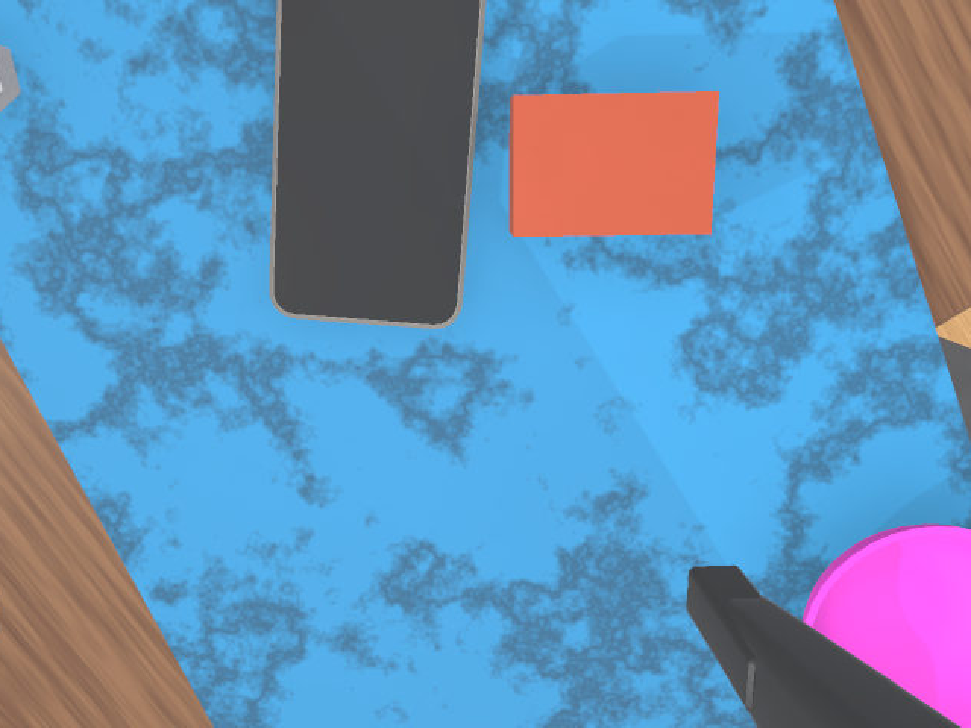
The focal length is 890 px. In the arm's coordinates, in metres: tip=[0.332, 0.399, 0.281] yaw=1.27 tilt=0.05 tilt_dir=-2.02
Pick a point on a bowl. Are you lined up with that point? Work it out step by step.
Bowl: pixel (938, 616)
Spot straight below the gripper: (413, 322)
Gap right in the image ≈ 0.203 m
Gap up in the image ≈ -0.121 m
Image right, in the arm's axes = (cos(yaw), sin(yaw)) = (cos(1.27), sin(1.27)) = (0.296, 0.955)
Image up, in the arm's axes = (-sin(yaw), cos(yaw)) = (-0.955, 0.296)
Move = gap right × image right + gap up × image up = 0.203 × (0.296, 0.955) + (-0.121) × (-0.955, 0.296) = (0.176, 0.158) m
Goal = tip + move = (0.332, 0.399) + (0.176, 0.158) = (0.508, 0.557) m
Length of the move = √(0.176² + 0.158²) = 0.237 m
Lined up (within 0.02 m)? 0.237 ≥ 0.02, so no
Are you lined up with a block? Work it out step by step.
Block: pixel (612, 163)
Spot straight below the gripper: (413, 322)
Gap right in the image ≈ 0.068 m
Gap up in the image ≈ 0.056 m
Image right, in the arm's axes = (cos(yaw), sin(yaw)) = (cos(1.27), sin(1.27)) = (0.296, 0.955)
Image up, in the arm's axes = (-sin(yaw), cos(yaw)) = (-0.955, 0.296)
Move = gap right × image right + gap up × image up = 0.068 × (0.296, 0.955) + 0.056 × (-0.955, 0.296) = (-0.033, 0.082) m
Goal = tip + move = (0.332, 0.399) + (-0.033, 0.082) = (0.299, 0.481) m
Length of the move = √((-0.033)² + 0.082²) = 0.088 m
Lined up (within 0.02 m)? 0.088 ≥ 0.02, so no
